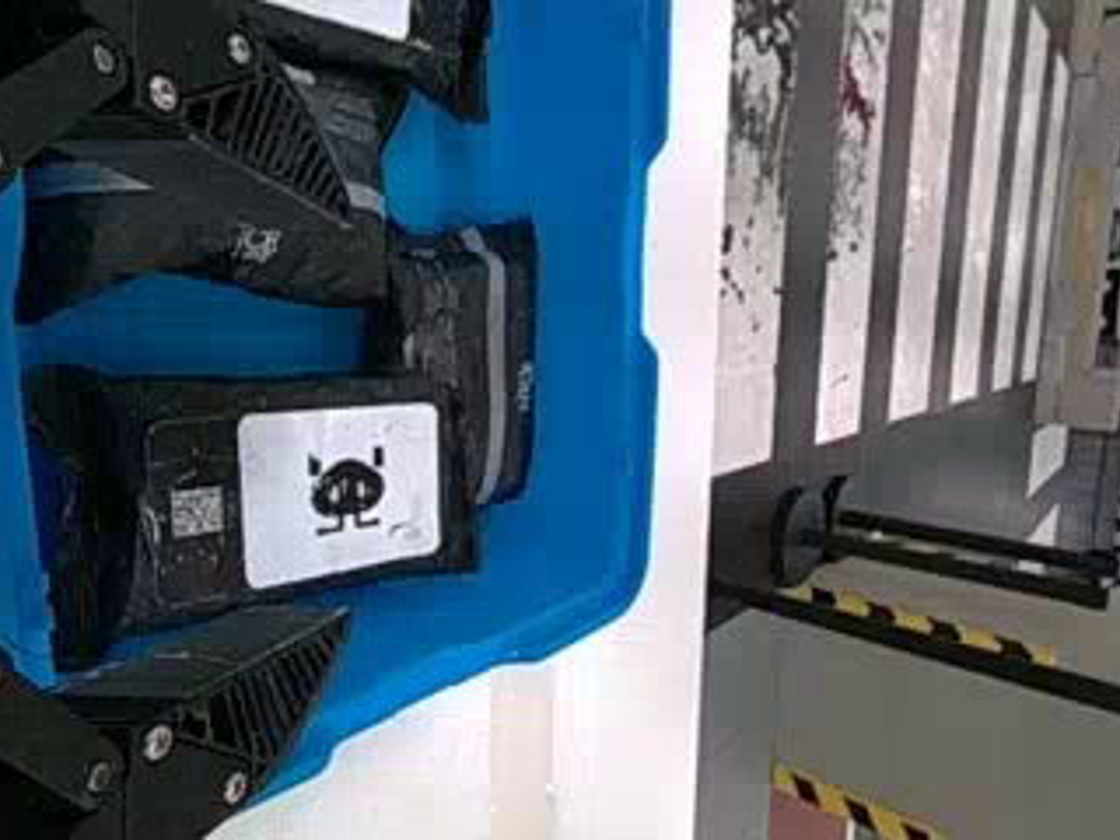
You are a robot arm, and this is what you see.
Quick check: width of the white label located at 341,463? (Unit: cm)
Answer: 6.4
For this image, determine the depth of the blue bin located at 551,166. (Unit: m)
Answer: 0.327
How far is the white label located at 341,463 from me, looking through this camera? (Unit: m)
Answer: 0.250
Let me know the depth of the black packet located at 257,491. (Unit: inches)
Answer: 9.2
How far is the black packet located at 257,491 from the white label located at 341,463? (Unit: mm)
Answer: 27
